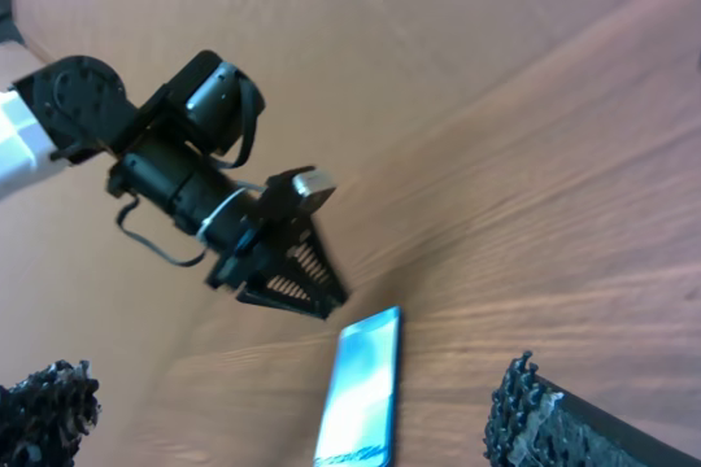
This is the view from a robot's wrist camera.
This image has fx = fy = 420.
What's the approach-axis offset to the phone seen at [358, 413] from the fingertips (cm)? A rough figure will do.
19 cm.

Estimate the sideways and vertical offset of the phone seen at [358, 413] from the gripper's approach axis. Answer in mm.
Right by 51 mm and down by 214 mm.

